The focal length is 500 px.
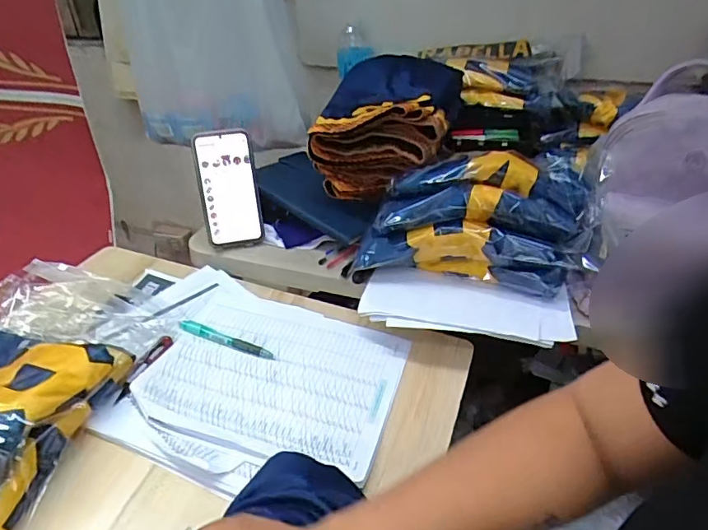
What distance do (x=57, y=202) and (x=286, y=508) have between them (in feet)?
3.542

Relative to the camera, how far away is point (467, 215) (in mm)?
609

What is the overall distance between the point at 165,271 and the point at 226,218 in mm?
125

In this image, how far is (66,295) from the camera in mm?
629

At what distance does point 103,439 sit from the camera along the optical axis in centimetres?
51.8

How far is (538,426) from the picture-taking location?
0.365 meters

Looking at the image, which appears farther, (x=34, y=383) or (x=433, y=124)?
(x=433, y=124)

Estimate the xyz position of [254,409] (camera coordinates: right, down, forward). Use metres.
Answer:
(-0.109, 0.158, 0.548)

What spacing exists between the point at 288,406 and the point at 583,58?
2.562 ft

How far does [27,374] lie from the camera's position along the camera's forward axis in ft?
1.676

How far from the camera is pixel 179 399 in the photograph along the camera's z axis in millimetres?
552

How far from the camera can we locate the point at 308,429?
20.88 inches

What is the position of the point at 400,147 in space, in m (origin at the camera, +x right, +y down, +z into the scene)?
(0.062, -0.155, 0.663)

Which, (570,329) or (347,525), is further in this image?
(570,329)

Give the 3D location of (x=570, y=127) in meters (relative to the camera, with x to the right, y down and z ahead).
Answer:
(0.381, -0.242, 0.879)

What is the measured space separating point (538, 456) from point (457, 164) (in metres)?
0.391

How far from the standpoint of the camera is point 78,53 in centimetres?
137.9

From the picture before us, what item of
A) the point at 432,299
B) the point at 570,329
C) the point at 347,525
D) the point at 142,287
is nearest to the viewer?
the point at 347,525

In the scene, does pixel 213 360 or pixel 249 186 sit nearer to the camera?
pixel 213 360

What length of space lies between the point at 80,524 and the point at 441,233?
1.580 ft

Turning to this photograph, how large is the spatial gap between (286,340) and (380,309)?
12.5 centimetres

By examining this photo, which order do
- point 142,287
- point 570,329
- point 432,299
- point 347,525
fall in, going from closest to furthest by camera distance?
point 347,525 → point 570,329 → point 432,299 → point 142,287

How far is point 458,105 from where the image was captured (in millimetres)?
882
